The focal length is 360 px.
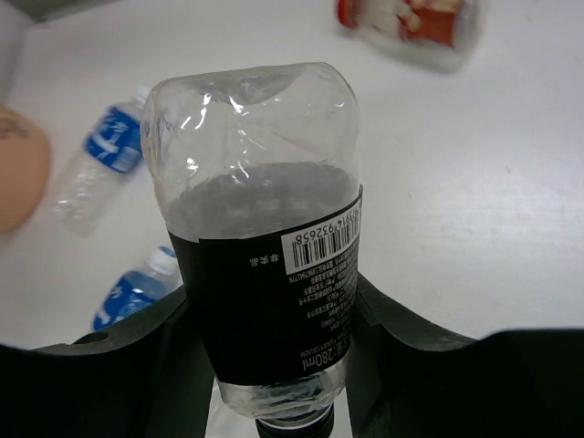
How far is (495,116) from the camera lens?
33.0 cm

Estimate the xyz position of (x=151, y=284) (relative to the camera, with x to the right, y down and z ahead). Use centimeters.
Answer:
(-15.4, 6.8, 38.8)

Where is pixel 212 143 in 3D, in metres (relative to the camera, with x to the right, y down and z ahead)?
(-0.020, -0.019, 0.087)

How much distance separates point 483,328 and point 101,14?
2.382 feet

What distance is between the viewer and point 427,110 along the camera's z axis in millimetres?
355

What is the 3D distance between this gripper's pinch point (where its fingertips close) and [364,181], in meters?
0.236

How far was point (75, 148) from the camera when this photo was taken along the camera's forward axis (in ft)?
1.814

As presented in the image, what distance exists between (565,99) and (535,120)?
0.094 feet

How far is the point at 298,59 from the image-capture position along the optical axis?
1.406 ft

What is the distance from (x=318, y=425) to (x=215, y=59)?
1.561ft

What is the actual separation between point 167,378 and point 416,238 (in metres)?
0.294

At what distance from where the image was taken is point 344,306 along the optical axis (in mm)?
96

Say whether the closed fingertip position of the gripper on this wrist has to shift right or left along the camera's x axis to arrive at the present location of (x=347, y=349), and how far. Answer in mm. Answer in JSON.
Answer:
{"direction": "right", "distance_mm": 20}

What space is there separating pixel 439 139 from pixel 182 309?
31.9cm

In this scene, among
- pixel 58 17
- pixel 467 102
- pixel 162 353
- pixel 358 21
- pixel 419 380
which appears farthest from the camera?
pixel 58 17

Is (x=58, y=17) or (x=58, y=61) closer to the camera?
(x=58, y=61)

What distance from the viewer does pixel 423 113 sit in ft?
1.168

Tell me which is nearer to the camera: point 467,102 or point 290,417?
point 290,417

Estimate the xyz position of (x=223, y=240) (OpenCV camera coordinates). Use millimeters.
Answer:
(-16, 4, 80)

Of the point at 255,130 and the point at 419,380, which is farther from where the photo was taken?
the point at 255,130

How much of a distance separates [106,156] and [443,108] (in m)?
0.395

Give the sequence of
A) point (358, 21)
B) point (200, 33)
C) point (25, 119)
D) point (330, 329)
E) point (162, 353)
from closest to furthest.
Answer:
point (162, 353), point (330, 329), point (358, 21), point (200, 33), point (25, 119)

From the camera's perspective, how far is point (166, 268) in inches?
15.36

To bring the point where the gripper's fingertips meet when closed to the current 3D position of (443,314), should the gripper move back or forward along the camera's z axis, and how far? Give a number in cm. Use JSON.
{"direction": "forward", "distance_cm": 16.2}

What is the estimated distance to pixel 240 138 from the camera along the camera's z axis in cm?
8.7

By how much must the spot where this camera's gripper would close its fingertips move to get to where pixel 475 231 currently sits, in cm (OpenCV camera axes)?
(16.5, -1.1, 16.6)

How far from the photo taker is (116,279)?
0.462 meters
